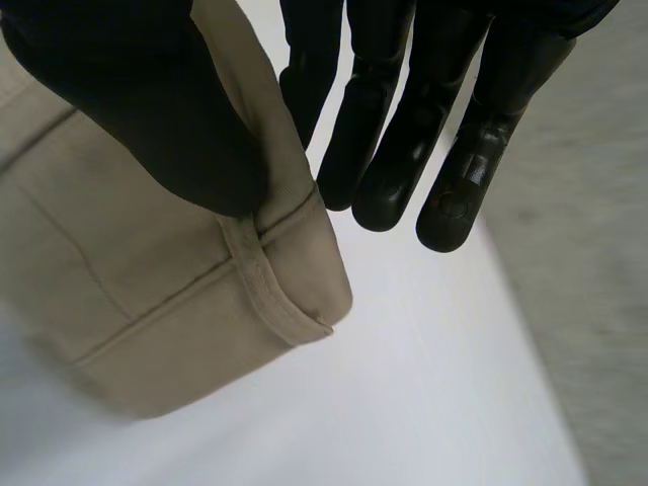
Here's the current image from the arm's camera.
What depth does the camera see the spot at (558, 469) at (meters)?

0.563 m

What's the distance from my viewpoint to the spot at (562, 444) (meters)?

0.605 m

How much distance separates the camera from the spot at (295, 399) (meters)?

0.290 m

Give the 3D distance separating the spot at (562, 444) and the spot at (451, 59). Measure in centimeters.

69.5 cm

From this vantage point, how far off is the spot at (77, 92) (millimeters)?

62 mm

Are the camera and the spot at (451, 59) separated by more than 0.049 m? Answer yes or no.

yes

